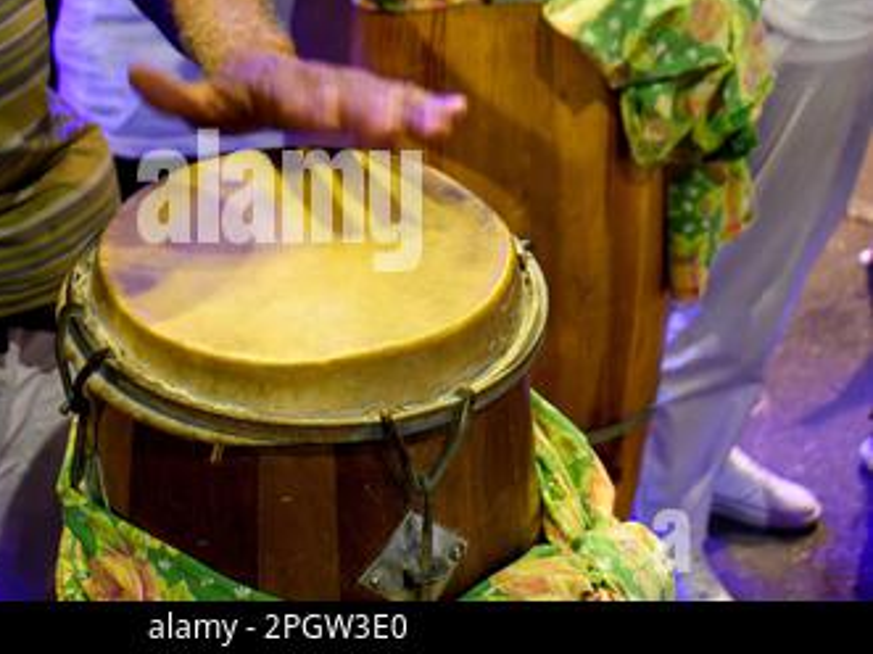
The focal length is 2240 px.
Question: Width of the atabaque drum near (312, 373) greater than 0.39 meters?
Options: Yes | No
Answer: No

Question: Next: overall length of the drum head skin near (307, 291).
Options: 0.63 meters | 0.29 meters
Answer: 0.29 meters

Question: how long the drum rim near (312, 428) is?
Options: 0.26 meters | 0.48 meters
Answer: 0.26 meters

